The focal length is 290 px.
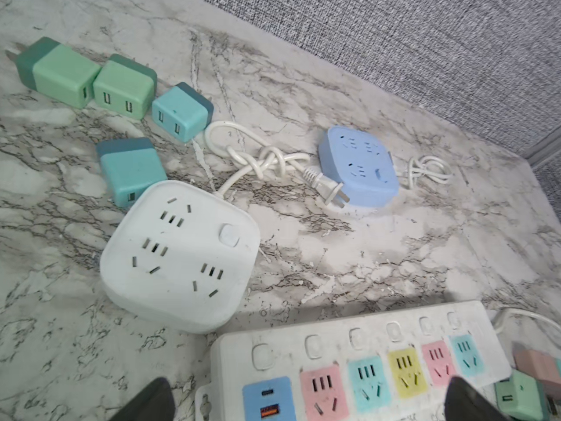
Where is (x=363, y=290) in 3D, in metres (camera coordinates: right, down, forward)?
(0.086, 0.078, 0.294)

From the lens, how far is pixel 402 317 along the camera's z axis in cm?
25.6

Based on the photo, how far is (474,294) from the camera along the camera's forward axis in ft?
1.17

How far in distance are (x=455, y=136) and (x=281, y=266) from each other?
19.26 inches

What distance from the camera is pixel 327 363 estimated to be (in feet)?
0.69

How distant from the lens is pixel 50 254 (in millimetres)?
213

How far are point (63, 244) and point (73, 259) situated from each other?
1.3 centimetres

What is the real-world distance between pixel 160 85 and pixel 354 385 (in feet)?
1.07

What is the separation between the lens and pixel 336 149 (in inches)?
13.62

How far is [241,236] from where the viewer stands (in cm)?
23.9

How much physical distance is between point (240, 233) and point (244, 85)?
21.9 cm

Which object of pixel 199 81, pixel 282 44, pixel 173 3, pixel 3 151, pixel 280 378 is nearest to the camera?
pixel 280 378

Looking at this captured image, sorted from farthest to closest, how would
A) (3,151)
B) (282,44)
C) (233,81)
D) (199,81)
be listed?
(282,44), (233,81), (199,81), (3,151)

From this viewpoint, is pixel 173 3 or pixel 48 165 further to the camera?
pixel 173 3

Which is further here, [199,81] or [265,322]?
[199,81]

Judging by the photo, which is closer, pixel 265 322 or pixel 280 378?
pixel 280 378

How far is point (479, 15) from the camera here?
0.48m

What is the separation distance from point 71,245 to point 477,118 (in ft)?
2.45

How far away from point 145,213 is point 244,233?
0.07 m

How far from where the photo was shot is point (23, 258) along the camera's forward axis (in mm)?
206

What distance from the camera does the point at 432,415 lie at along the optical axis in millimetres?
254

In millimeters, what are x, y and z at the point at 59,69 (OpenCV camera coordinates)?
(-178, -106, 260)

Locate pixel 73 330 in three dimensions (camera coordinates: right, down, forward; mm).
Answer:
(-131, 72, 195)
